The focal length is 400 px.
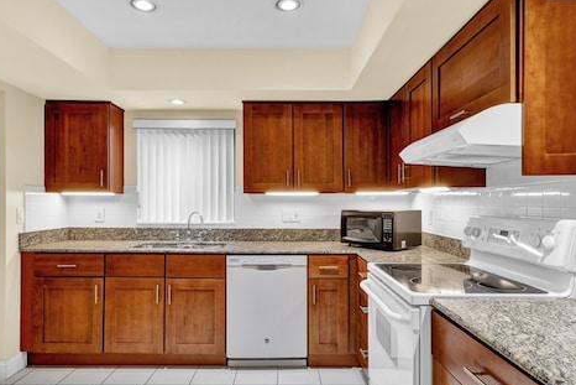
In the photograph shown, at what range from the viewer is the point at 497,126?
1.51 meters

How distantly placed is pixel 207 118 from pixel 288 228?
4.18 feet

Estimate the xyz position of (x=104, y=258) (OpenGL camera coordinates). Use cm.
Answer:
(-142, -51, -303)

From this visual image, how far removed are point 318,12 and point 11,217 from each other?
8.61 ft

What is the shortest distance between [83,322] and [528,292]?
2966 millimetres

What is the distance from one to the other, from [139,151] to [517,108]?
3129 millimetres

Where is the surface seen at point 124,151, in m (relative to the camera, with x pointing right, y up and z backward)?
(-1.54, 0.38, -3.72)

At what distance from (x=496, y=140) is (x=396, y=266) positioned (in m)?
0.95

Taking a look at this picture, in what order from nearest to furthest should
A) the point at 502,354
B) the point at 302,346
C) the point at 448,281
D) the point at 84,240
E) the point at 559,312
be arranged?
1. the point at 502,354
2. the point at 559,312
3. the point at 448,281
4. the point at 302,346
5. the point at 84,240

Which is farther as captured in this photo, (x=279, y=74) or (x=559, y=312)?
(x=279, y=74)

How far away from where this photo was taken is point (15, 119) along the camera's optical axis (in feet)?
9.89

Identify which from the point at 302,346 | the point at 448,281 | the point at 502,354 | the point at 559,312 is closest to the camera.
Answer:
the point at 502,354

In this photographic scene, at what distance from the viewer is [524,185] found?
1979mm

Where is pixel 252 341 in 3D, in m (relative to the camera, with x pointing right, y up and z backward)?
(-0.27, -1.14, -2.99)

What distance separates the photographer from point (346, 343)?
117 inches

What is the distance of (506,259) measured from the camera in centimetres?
194

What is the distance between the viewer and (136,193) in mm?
3701

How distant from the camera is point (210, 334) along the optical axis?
9.83 feet

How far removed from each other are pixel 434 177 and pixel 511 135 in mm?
925

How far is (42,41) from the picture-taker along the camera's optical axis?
2.26 meters

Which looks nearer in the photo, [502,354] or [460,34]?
[502,354]

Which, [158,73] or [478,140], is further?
[158,73]

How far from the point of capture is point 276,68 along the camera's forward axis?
3094 millimetres
